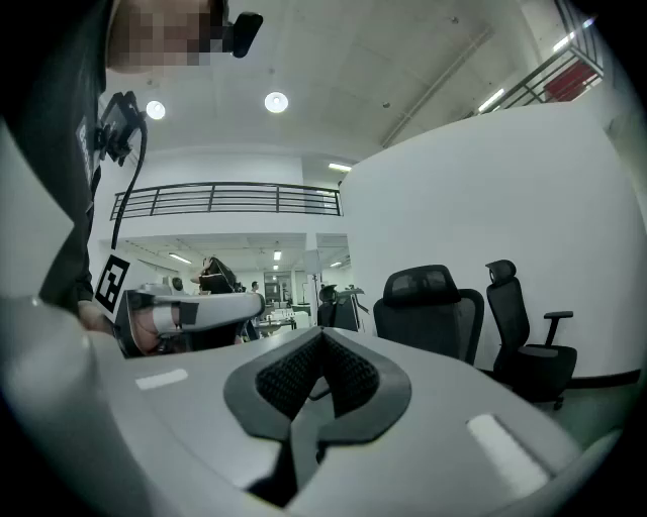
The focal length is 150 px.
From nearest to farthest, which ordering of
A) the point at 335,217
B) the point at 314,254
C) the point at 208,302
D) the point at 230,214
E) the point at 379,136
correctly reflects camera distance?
the point at 208,302
the point at 314,254
the point at 230,214
the point at 335,217
the point at 379,136

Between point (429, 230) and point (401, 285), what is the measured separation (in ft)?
4.284

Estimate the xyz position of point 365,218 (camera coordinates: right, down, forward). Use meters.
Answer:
(0.801, -0.656, 2.838)

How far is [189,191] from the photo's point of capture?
283.8 centimetres

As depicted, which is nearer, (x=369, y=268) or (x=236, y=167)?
(x=369, y=268)

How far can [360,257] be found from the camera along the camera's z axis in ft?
9.957

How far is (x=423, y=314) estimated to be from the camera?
1.947 ft

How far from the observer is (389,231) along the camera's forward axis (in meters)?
2.237

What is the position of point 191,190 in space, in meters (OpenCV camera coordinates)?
(-3.199, -1.512, 2.859)

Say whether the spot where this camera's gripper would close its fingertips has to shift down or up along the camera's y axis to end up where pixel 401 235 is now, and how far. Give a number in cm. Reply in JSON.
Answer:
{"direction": "up", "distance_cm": 29.1}

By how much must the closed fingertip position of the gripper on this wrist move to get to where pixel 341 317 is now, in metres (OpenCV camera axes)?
(0.282, 0.975, 2.186)

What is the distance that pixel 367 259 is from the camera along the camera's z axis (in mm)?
2816

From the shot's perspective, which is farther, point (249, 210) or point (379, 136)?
point (379, 136)

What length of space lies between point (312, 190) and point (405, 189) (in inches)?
101.47

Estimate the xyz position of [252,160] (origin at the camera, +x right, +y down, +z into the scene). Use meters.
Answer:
(-1.964, -2.551, 3.596)

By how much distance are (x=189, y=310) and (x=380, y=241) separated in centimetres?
258.6

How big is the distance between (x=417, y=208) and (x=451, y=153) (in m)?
0.763

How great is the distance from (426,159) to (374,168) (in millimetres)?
1120

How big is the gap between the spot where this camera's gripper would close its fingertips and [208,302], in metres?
0.095

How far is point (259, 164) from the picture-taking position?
11.915ft

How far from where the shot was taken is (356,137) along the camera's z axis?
171.19 inches

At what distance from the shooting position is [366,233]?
282.3cm

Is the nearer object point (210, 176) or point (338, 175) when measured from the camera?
point (210, 176)

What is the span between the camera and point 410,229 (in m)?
1.842

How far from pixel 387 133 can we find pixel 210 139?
220.67 inches

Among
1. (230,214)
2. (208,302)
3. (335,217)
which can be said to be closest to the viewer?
(208,302)

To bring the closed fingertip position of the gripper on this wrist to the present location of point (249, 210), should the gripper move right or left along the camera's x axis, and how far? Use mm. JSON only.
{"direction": "left", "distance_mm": 1673}
